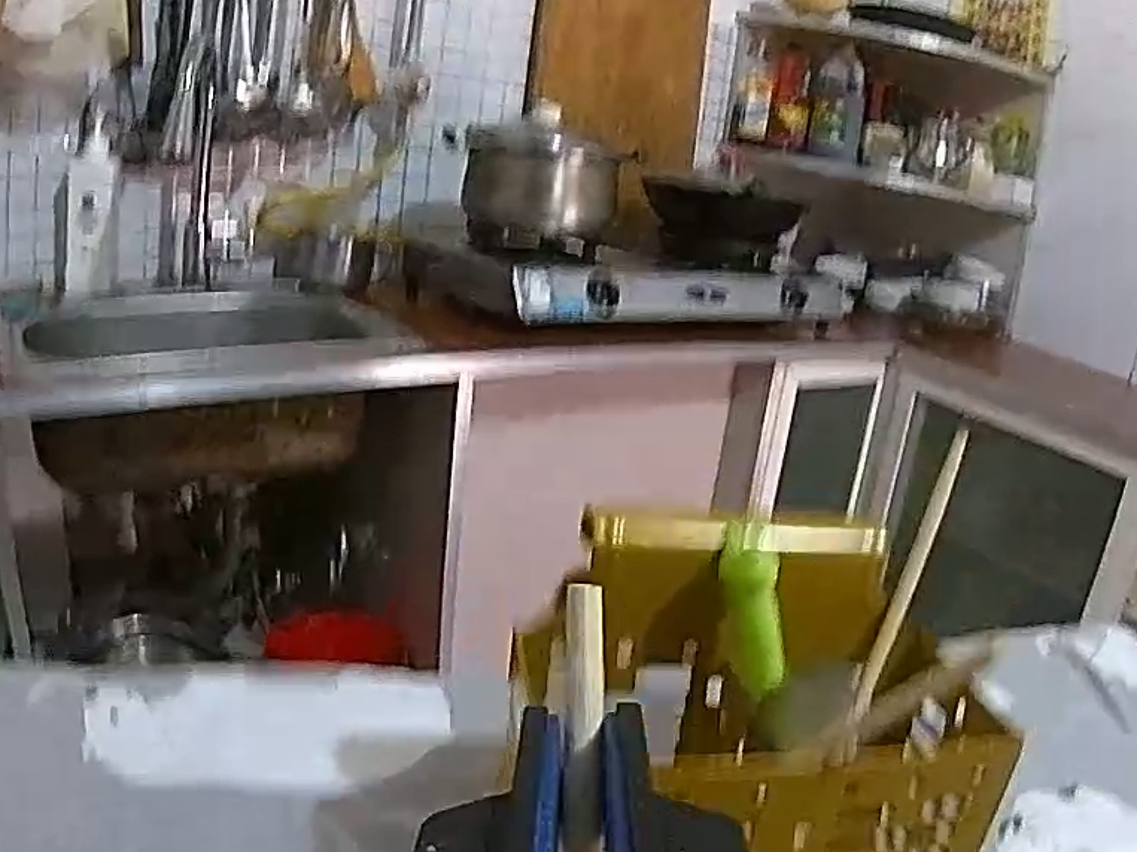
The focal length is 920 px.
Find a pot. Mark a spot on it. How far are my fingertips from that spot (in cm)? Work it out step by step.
Where the fingertips would meet: pixel (576, 750), depth ~ 13.1 cm
Pot: pixel (541, 182), depth ~ 130.0 cm
Ahead = object depth - fingertip depth = 130.0 - 13.1 = 116.9 cm
Right of the fingertips ~ -5.4 cm
Down from the fingertips ~ -51.7 cm
Distance = sqrt(ahead**2 + right**2 + down**2) = sqrt(116.9**2 + (-5.4)**2 + (-51.7)**2) = 127.9 cm
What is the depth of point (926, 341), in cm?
171.9
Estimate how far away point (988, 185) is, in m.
1.812
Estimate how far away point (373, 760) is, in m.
0.400
